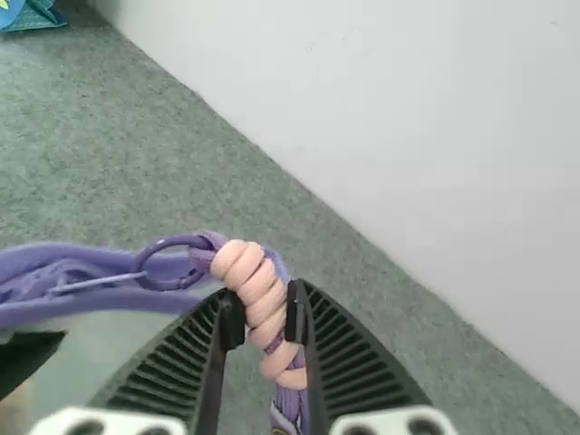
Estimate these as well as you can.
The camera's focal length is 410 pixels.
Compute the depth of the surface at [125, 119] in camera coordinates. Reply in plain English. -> The depth at the surface at [125, 119] is 483 millimetres.
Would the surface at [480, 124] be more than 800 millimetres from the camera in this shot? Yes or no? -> No.
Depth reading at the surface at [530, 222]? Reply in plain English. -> Seen from the camera, the surface at [530, 222] lies at a depth of 429 millimetres.
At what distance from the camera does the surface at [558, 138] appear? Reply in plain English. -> From where the picture was taken, the surface at [558, 138] is about 373 millimetres away.
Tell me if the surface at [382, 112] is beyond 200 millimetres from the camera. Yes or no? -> Yes.
